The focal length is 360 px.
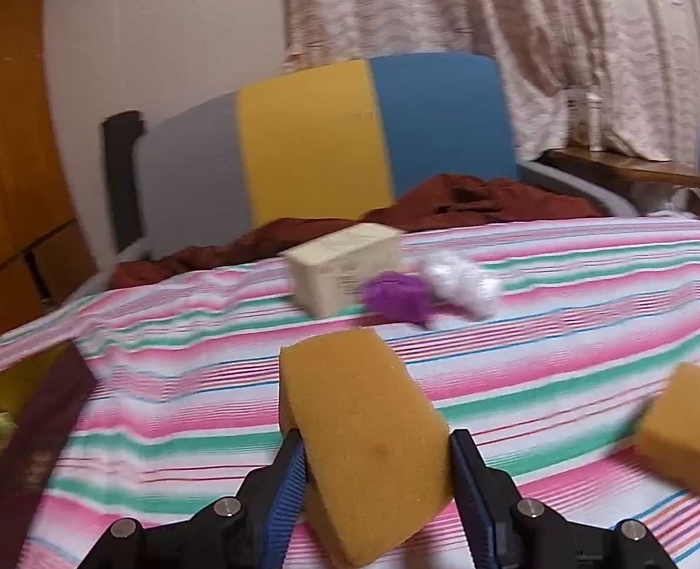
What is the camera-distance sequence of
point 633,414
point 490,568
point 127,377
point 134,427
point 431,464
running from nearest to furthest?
point 490,568, point 431,464, point 633,414, point 134,427, point 127,377

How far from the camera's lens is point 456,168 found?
0.931m

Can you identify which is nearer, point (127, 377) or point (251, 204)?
point (127, 377)

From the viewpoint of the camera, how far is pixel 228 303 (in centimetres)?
37.4

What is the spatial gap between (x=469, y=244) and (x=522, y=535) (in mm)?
375

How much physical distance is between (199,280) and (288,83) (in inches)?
28.86

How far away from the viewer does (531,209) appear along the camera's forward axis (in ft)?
2.004

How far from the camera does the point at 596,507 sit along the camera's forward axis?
4.33 inches

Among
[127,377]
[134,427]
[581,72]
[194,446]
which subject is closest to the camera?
[194,446]

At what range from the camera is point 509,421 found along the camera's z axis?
17.3cm

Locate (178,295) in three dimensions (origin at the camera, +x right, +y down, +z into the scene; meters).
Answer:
(-0.218, 0.007, 0.426)

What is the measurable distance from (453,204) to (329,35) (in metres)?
0.823

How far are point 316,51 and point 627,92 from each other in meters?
1.082

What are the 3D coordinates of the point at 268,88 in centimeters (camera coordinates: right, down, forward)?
(-23.8, -57.3, 92.0)

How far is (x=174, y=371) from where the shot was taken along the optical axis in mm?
279

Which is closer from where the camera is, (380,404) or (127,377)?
(380,404)

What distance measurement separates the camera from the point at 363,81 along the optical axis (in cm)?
89.7

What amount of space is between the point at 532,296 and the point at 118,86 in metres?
1.532

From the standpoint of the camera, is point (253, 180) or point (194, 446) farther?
point (253, 180)

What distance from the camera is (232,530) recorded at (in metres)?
0.064

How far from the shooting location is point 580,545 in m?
0.052

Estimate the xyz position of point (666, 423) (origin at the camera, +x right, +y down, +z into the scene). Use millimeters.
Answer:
(146, 58, 110)

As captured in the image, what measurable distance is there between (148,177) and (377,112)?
2.321ft
